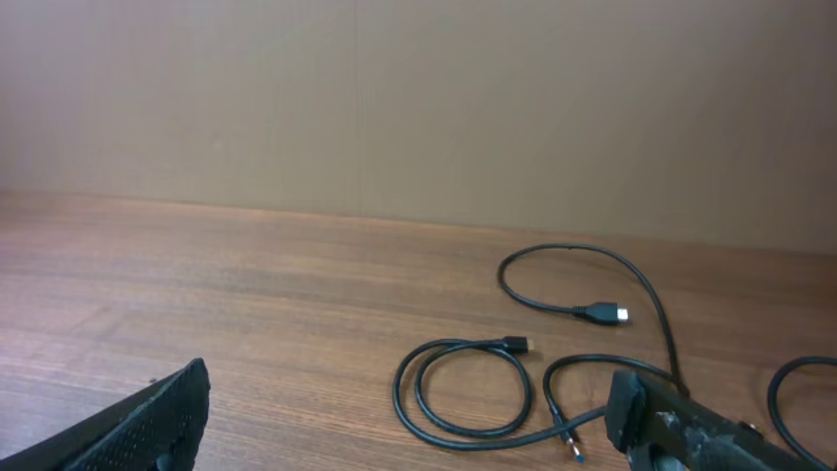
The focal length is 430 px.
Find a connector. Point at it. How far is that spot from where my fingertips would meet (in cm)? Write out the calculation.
Where the fingertips would meet: pixel (413, 390), depth: about 9.5 cm
Connector: pixel (603, 313), depth: about 41.4 cm
Forward = object depth - fingertip depth = 41.4 - 9.5 = 31.9 cm
Right of the fingertips: about 18.5 cm
Down from the fingertips: about 4.2 cm
Distance = sqrt(forward^2 + right^2 + down^2) = sqrt(31.9^2 + 18.5^2 + 4.2^2) = 37.1 cm
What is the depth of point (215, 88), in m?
0.621
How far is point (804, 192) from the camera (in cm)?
54.2
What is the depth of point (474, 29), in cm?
52.5
